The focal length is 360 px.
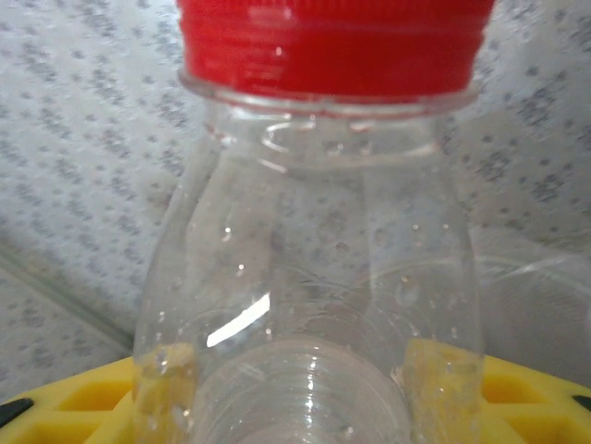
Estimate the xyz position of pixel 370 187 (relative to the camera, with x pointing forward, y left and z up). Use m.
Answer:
(0.330, -0.068, 0.032)

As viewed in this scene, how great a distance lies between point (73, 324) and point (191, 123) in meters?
0.627

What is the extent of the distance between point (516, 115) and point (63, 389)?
497mm

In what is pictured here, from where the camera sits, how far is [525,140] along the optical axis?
44.6cm

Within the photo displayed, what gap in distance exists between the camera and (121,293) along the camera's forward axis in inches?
31.55

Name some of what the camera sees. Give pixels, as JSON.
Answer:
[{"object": "bottle", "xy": [314, 277]}]

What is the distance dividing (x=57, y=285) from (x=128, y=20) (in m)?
0.640

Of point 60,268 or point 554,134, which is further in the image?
point 60,268

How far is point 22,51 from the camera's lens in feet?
1.464

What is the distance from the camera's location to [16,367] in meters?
0.709

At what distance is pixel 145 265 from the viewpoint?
2.361 ft

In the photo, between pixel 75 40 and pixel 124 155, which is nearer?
pixel 75 40

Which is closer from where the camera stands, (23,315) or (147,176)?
(147,176)

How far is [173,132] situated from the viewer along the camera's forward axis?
499 mm

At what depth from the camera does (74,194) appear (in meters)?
0.606

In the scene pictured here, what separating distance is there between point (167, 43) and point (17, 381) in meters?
0.717

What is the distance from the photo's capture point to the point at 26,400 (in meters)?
0.068

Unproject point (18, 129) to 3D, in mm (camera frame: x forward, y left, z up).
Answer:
(529, 413, 137)
